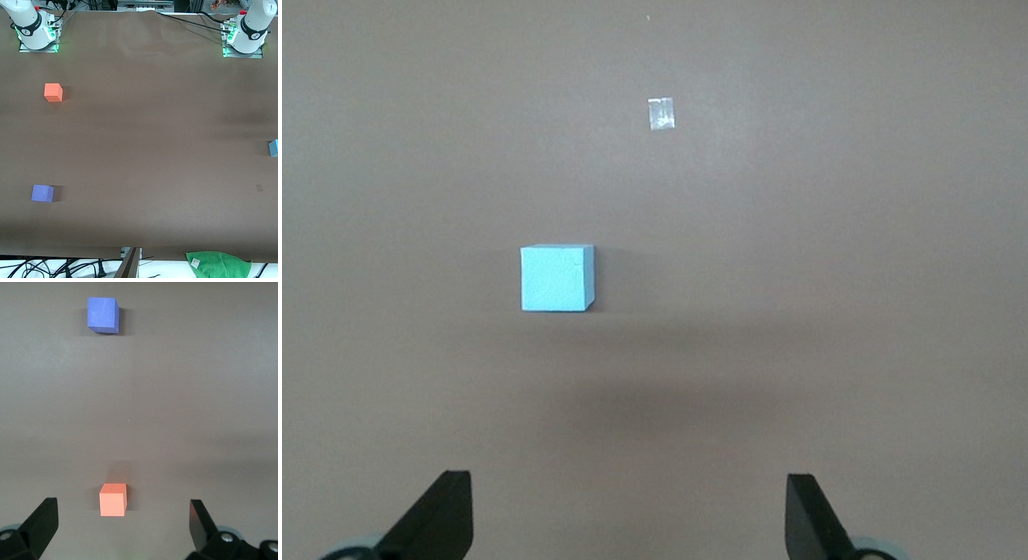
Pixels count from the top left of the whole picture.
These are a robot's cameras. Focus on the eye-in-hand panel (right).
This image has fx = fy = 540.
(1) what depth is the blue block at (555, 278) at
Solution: Roughly 50 cm from the viewpoint.
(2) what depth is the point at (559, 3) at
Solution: Roughly 52 cm from the viewpoint.
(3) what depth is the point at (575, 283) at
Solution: Roughly 50 cm from the viewpoint.
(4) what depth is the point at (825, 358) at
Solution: Roughly 57 cm from the viewpoint.
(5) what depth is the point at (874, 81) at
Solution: Roughly 52 cm from the viewpoint.
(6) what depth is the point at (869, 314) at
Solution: Roughly 56 cm from the viewpoint.
